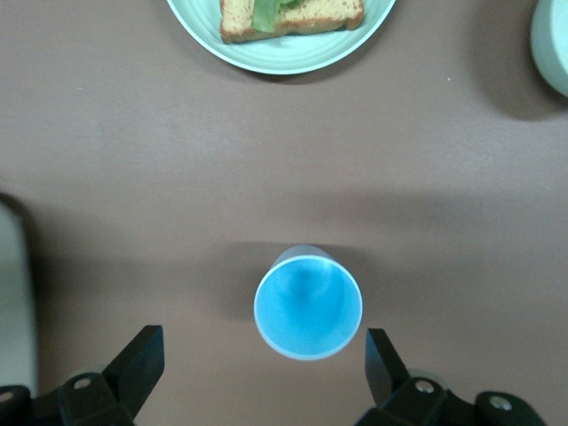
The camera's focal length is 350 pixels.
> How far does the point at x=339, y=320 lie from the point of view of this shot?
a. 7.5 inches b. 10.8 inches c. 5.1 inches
b
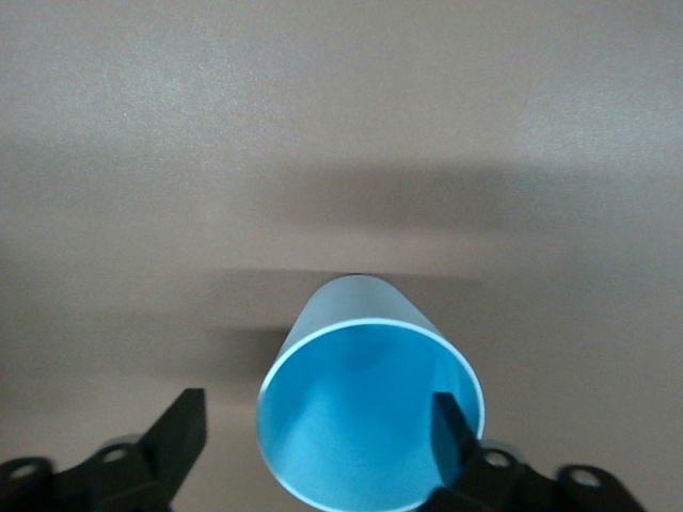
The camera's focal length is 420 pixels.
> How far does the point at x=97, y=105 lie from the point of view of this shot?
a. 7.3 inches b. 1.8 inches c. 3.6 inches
a
